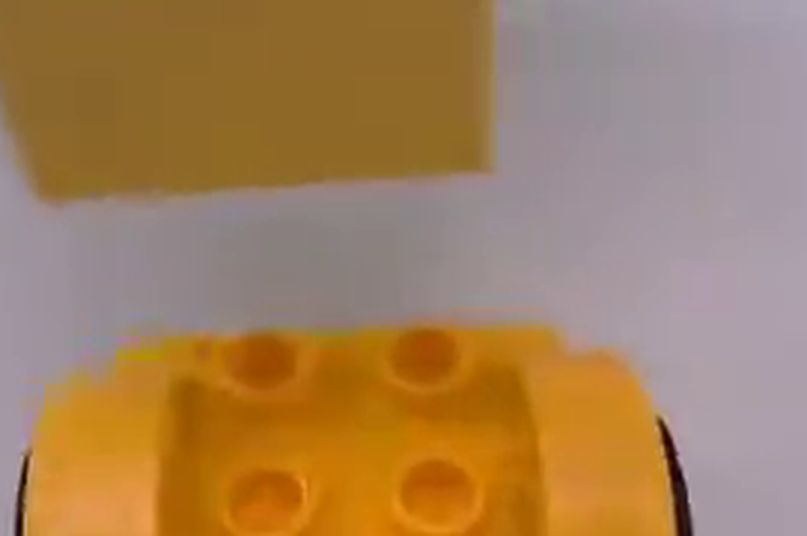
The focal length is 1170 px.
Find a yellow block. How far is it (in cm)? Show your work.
Location: (266, 507)
Edges: (26, 533), (668, 498)
Size in pixels = √((668 - 26)² + (533 - 498)²) = 643 px
Real size ≈ 5.6 cm
Depth = focal length · real size / size in pixels = 1170 · 5.6 / 643 = 10.2 cm
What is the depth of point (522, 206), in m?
0.17
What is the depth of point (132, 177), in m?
0.08
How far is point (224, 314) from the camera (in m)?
0.15
